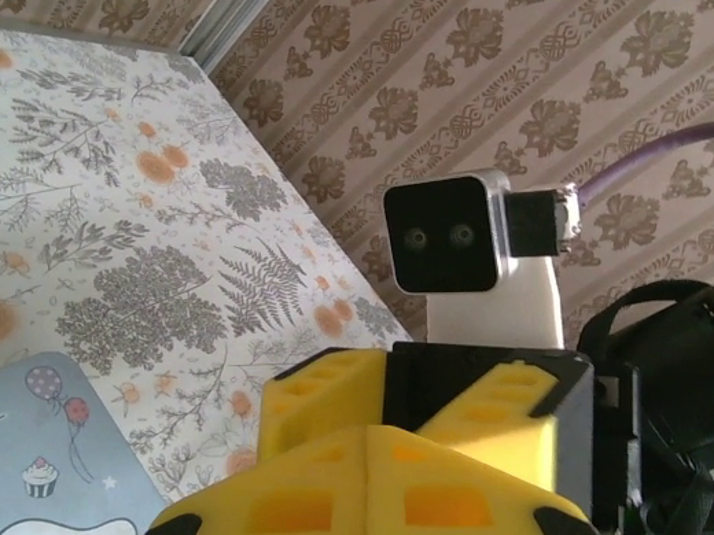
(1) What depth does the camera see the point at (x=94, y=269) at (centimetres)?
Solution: Approximately 40.1 centimetres.
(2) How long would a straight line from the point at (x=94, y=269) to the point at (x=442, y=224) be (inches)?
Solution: Approximately 12.3 inches.
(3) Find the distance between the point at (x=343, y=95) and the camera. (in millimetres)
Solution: Approximately 708 millimetres.
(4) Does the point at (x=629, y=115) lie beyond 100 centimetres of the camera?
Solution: No.
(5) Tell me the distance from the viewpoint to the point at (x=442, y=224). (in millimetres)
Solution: Approximately 188 millimetres.
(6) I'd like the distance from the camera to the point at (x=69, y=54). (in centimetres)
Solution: Approximately 53.1 centimetres.
